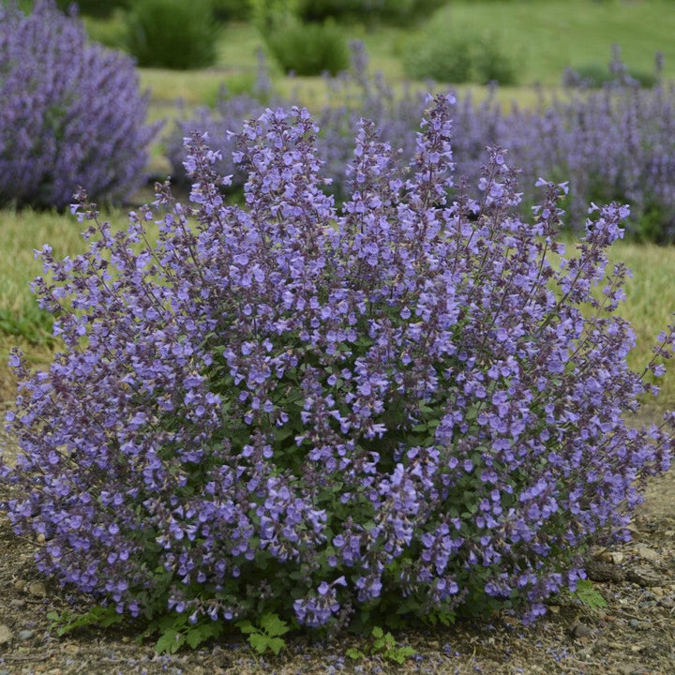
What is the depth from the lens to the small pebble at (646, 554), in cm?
335.4
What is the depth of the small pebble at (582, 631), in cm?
287.7
